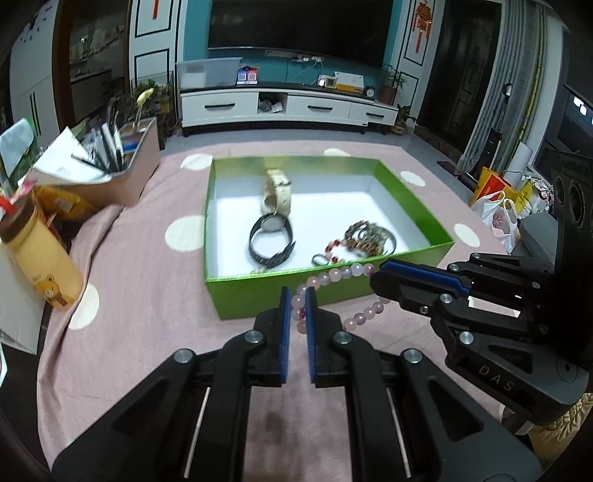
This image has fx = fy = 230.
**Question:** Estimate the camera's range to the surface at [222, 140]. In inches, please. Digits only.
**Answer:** 60.9

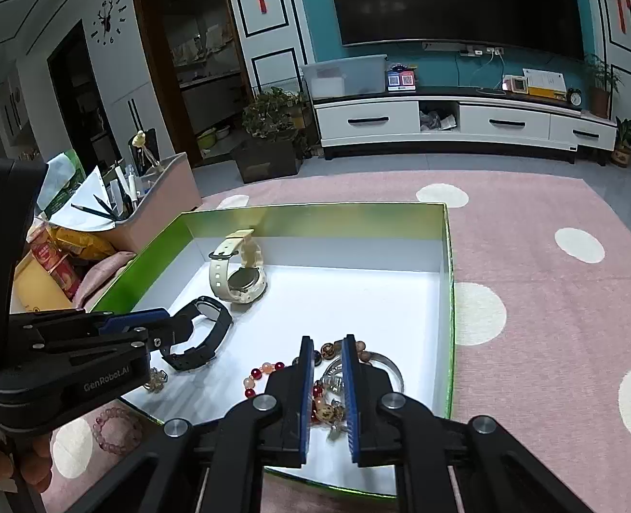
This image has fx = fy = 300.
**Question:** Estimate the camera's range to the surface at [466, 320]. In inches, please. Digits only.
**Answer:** 8.3

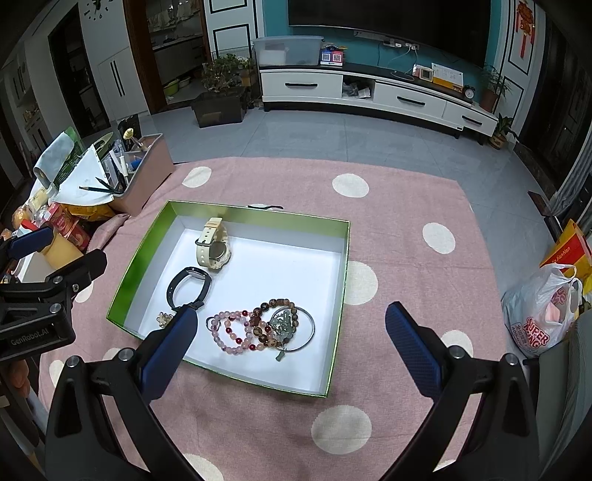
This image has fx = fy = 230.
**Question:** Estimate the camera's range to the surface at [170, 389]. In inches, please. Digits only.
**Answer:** 8.8

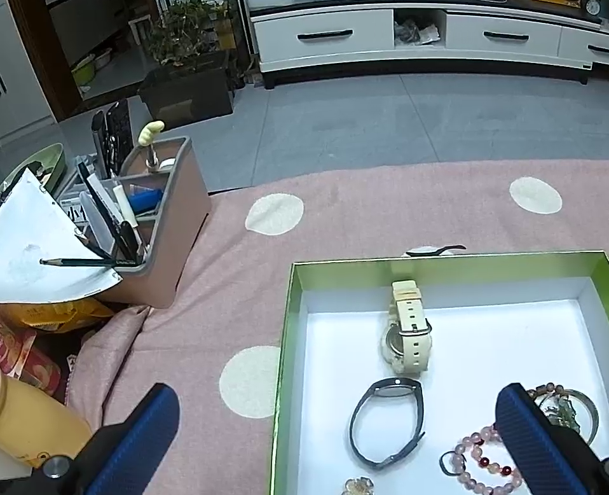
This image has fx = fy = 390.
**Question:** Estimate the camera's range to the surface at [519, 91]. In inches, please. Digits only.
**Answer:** 60.0

